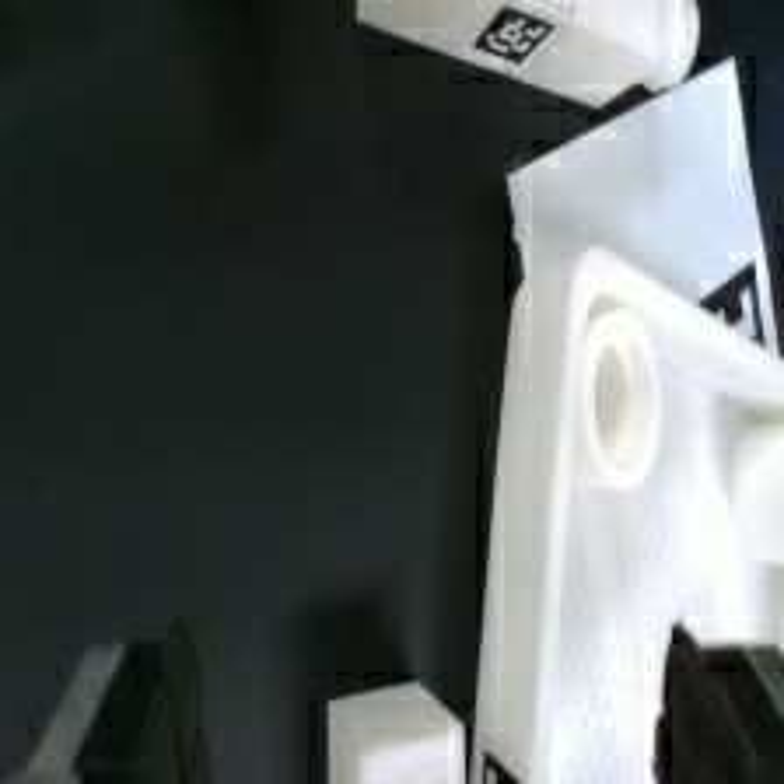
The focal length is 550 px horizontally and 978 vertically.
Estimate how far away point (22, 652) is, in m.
0.138
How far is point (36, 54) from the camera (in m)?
0.143
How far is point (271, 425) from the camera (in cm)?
16.4
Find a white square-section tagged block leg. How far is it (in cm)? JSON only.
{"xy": [397, 733], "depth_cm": 15.0}
